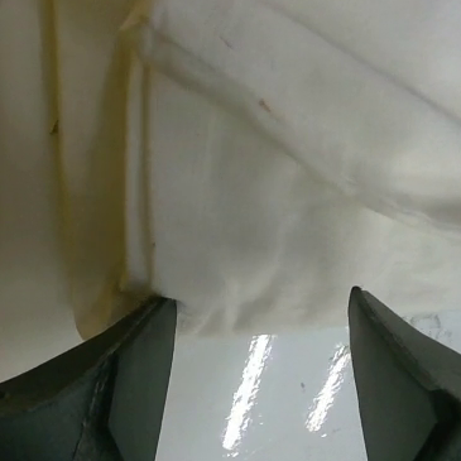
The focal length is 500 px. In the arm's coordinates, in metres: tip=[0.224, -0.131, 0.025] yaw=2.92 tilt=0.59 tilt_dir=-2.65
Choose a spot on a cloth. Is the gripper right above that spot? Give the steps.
Cloth: pixel (418, 121)
Going straight down, the gripper lands at: (241, 284)
Gap right in the picture ≈ 0.063 m
Gap up in the picture ≈ 0.045 m
Picture right, in the arm's axes = (cos(yaw), sin(yaw)) = (cos(2.92), sin(2.92)) = (-0.976, 0.220)
Picture up, in the arm's axes = (-sin(yaw), cos(yaw)) = (-0.220, -0.976)
Move = gap right × picture right + gap up × picture up = 0.063 × (-0.976, 0.220) + 0.045 × (-0.220, -0.976) = (-0.071, -0.030) m
Target = tip + move = (0.224, -0.131) + (-0.071, -0.030) = (0.153, -0.161) m
Length of the move = √((-0.071)² + (-0.030)²) = 0.077 m
Lined up (within 0.02 m)? 0.077 ≥ 0.02, so no
